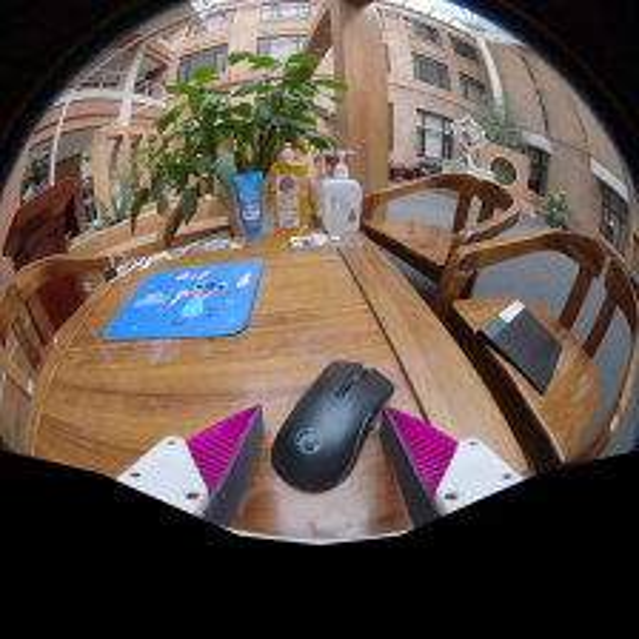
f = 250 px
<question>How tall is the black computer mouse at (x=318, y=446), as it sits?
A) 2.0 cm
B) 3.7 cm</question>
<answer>B</answer>
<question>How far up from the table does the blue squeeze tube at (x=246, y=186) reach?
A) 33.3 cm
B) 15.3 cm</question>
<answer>B</answer>
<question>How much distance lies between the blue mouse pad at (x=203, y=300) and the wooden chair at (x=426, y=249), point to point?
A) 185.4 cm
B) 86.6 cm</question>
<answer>B</answer>
